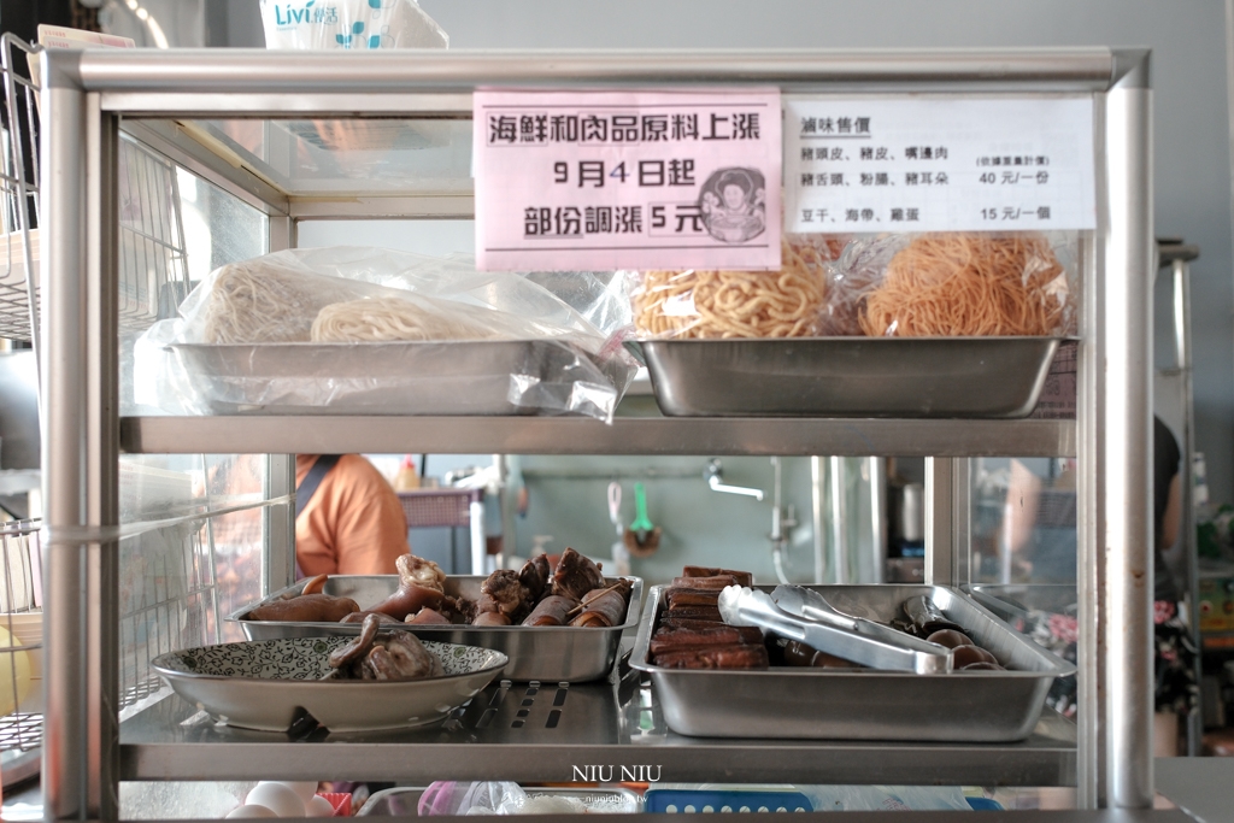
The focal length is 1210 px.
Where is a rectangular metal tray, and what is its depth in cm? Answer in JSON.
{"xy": [864, 688], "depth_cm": 96.1}
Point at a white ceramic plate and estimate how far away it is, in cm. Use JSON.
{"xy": [299, 683], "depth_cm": 96.9}
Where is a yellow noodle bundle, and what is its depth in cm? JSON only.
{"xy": [968, 288], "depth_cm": 96.3}
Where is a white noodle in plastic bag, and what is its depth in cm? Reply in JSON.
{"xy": [386, 340], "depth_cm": 98.8}
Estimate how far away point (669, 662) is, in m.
0.982
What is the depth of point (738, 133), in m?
0.955
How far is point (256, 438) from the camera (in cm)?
97.8
